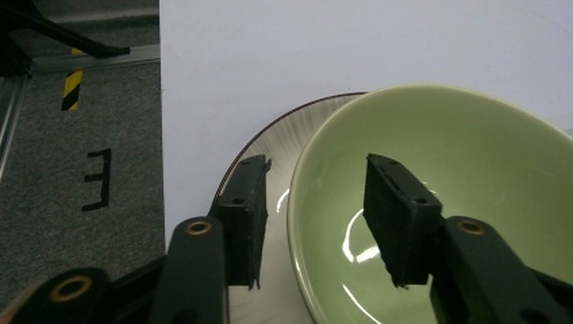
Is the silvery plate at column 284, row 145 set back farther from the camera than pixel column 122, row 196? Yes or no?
No

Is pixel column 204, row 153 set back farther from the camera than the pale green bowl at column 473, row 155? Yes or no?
Yes

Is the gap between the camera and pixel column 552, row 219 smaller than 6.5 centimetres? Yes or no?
No

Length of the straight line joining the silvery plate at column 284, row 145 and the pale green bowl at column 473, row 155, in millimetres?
96

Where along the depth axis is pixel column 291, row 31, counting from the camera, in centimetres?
25.1

